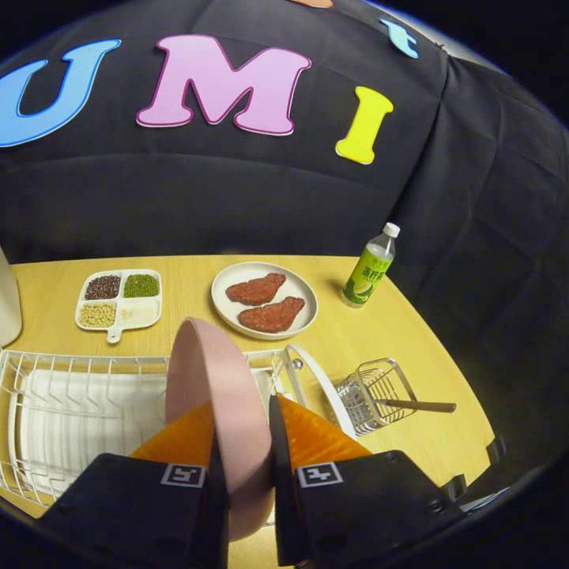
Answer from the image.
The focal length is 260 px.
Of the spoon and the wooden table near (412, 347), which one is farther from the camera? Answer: wooden table
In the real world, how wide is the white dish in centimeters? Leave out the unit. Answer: 20.1
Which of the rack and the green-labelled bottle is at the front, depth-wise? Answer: rack
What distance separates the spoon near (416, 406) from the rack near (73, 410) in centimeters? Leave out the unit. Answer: 44.3
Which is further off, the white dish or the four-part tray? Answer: white dish
